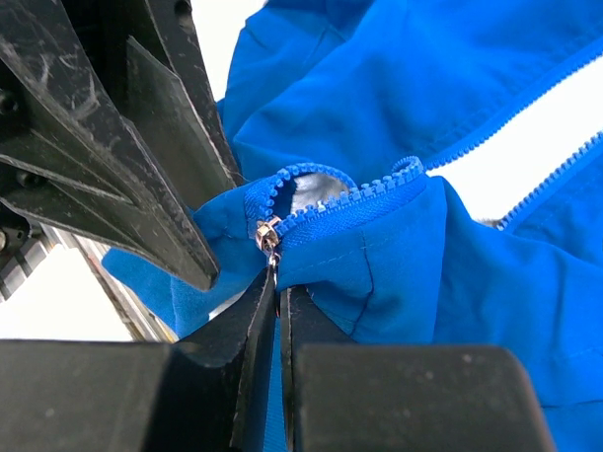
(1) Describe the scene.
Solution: Dark gripper jaws at the bottom of the view hold the pull of a metal zipper slider on a bright blue fabric item. The zip is partly open, with its blue teeth curving across the fabric and a white surface showing behind. Another black mechanical part with a scratched surface reaches in from the upper left.
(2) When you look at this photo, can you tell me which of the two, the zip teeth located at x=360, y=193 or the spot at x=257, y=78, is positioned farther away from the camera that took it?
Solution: The spot at x=257, y=78 is further away.
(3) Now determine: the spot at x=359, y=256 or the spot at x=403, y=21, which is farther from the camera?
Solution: It's the spot at x=403, y=21.
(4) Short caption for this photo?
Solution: Robot gripper pinching a zipper pull
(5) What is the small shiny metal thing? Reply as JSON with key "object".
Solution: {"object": "zipper slider"}
